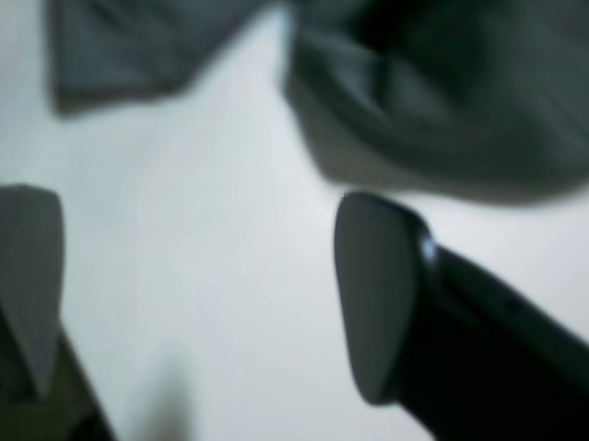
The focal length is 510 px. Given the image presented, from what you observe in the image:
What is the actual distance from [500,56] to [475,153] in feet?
0.108

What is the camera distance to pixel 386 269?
8.6 cm

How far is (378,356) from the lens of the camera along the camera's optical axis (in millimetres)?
86

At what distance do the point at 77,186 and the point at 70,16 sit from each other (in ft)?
0.221

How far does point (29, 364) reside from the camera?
0.074 m

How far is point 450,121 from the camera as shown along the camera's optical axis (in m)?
0.196

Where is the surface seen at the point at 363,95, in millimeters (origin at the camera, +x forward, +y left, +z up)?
(196, -24, 45)

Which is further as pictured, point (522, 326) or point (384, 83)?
point (384, 83)

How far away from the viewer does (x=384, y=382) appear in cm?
8.4

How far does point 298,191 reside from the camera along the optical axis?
0.655ft

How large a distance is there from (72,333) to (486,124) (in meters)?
0.167

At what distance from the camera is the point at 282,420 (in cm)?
17.5

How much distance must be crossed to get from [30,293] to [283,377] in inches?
4.62

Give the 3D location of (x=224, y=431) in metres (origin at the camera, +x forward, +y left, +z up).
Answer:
(0.172, 0.024, -0.075)

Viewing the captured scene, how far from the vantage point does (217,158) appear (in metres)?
0.198

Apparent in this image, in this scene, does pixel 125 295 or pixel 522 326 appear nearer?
pixel 522 326
